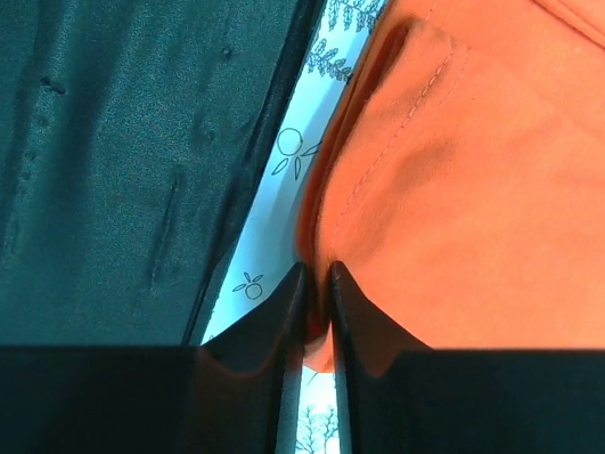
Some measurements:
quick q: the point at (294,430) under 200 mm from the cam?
Yes
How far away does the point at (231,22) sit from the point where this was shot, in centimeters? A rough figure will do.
Close to 13 cm.
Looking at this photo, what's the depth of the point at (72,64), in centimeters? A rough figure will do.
Maybe 13 cm.
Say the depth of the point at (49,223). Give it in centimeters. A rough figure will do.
Somewhere near 14 cm.
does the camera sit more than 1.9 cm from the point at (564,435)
Yes
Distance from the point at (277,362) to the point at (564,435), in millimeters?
Close to 53 mm.
